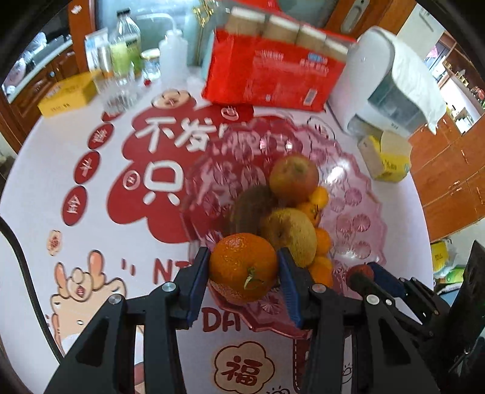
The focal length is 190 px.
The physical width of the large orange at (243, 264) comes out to 3.9 cm.
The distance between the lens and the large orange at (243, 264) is 9.7 cm.
